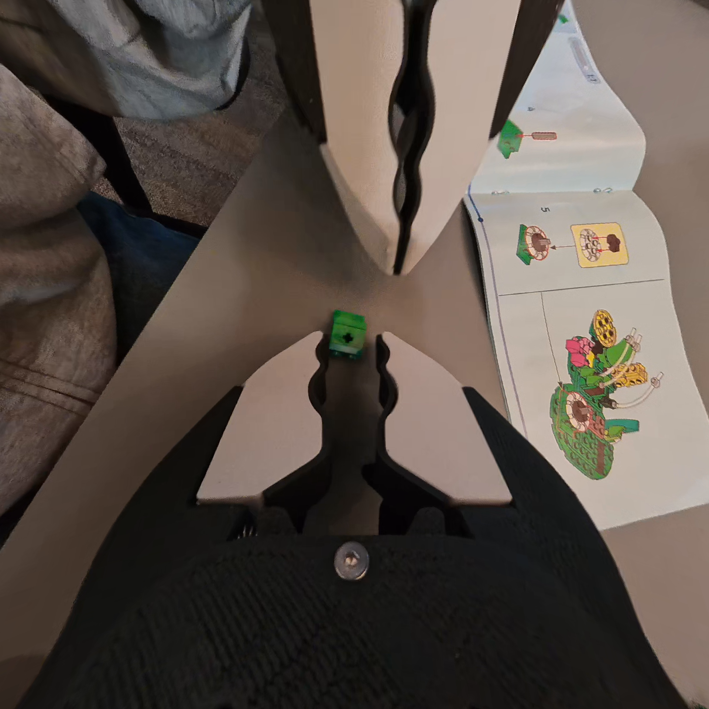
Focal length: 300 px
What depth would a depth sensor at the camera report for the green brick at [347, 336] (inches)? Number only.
5.7

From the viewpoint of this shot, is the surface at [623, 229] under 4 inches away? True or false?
False

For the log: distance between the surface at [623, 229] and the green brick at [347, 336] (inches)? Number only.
7.5

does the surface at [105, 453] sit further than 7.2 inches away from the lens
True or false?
False

